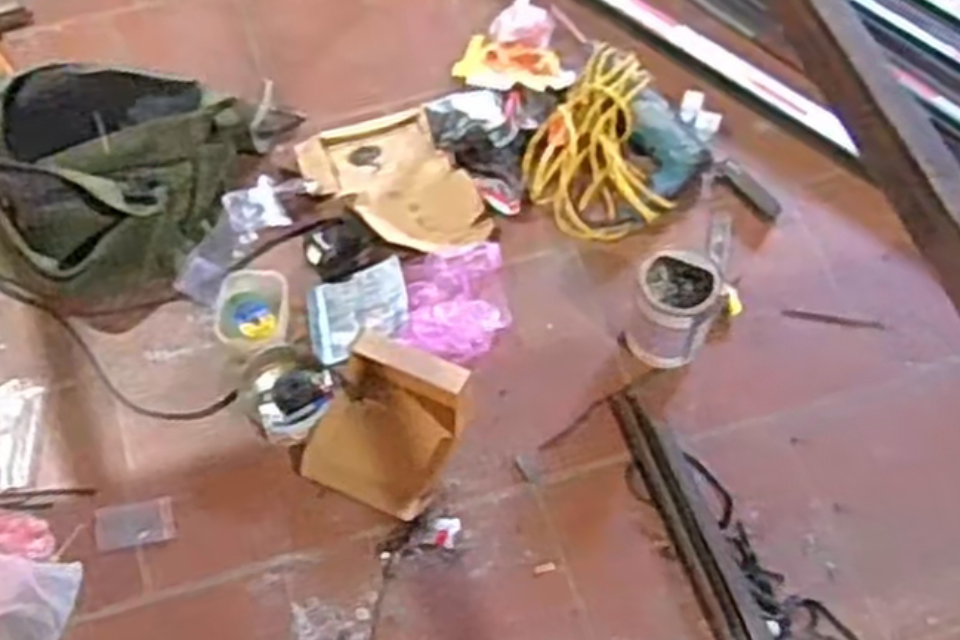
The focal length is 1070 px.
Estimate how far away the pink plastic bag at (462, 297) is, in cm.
177.4
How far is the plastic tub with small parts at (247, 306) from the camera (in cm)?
175.2
